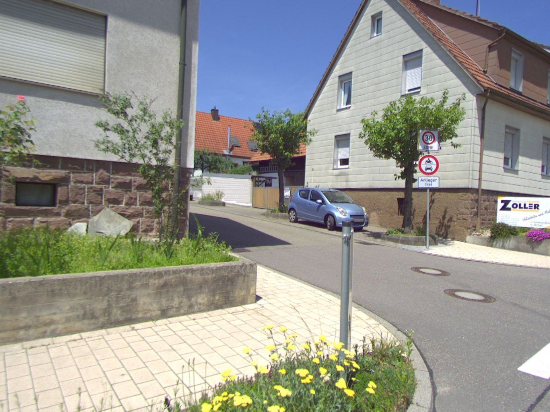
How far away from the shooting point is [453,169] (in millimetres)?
13699

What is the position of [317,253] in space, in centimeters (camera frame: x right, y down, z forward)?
(98, 104, 904)

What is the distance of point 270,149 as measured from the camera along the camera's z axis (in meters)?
18.0

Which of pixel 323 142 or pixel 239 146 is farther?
pixel 239 146

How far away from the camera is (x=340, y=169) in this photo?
18235mm

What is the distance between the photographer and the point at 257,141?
55.2 ft

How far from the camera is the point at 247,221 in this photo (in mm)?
15243

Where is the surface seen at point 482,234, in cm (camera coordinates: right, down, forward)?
(688, 91, 1303)

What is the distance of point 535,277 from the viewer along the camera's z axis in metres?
7.95

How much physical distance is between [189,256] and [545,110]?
1619 cm

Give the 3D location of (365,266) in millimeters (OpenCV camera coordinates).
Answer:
(1839, 1183, 8018)

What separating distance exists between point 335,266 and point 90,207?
451 centimetres

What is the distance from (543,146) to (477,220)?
563 cm

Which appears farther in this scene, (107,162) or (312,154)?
(312,154)

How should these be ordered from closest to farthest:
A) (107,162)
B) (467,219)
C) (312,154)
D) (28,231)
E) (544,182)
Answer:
(28,231) → (107,162) → (467,219) → (544,182) → (312,154)

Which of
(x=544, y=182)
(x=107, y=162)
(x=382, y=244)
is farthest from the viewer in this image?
(x=544, y=182)

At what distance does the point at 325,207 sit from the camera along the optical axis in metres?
14.4

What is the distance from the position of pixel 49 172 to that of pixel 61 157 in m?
0.29

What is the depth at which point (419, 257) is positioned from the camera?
372 inches

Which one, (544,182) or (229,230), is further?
(544,182)

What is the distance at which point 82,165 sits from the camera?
21.0 ft

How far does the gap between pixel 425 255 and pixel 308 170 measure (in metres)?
10.8

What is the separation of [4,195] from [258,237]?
20.8 ft
